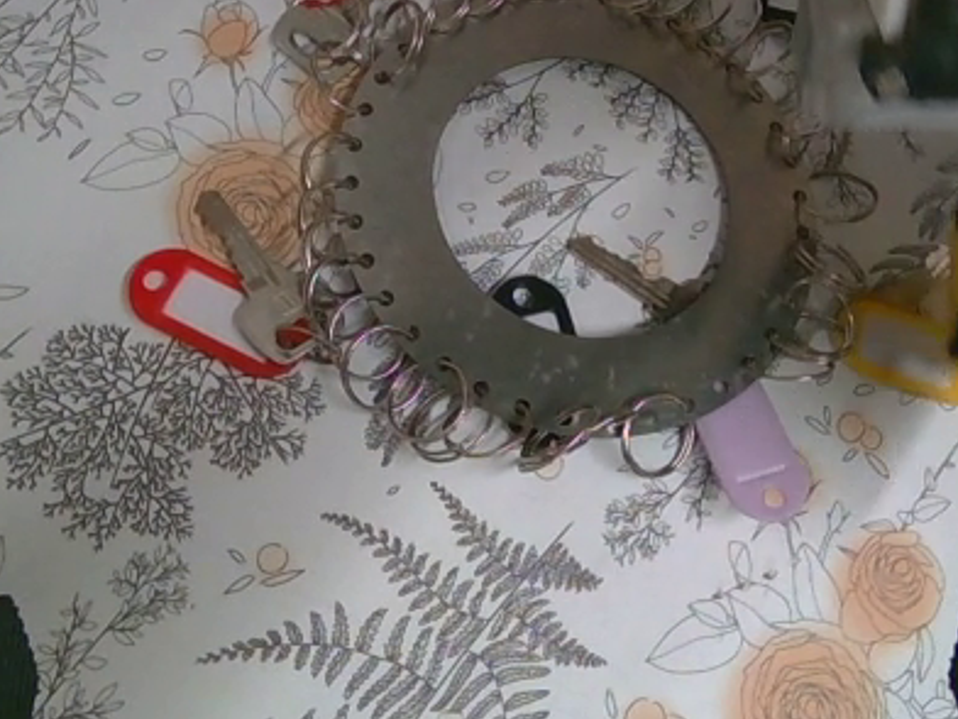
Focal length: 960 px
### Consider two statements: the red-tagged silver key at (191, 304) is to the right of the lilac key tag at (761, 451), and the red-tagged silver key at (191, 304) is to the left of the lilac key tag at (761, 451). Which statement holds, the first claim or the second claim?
The second claim.

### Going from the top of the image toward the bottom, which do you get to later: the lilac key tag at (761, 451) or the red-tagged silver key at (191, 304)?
The lilac key tag.

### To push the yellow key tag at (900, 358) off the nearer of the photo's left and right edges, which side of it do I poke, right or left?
Left.

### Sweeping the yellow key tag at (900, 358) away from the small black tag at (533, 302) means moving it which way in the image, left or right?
Right.

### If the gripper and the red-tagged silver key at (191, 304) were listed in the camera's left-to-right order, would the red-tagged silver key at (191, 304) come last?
No.

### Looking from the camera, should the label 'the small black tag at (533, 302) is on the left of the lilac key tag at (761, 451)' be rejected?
No.

